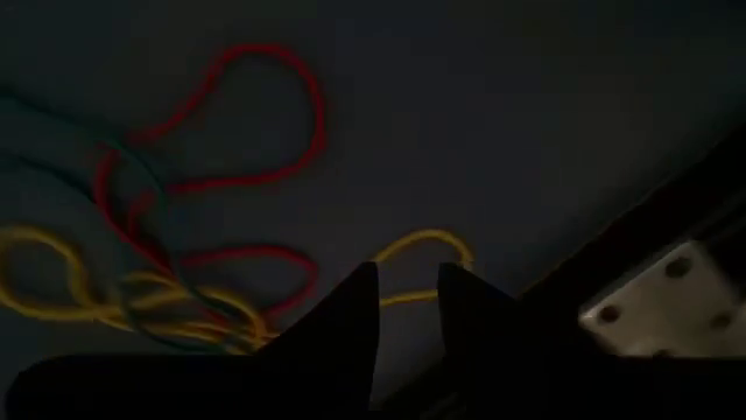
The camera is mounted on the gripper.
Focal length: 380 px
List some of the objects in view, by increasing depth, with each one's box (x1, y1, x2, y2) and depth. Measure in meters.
teal rope: [0, 88, 235, 352]; 0.105 m
white plate with holes: [579, 240, 746, 357]; 0.147 m
yellow rope: [0, 225, 474, 348]; 0.154 m

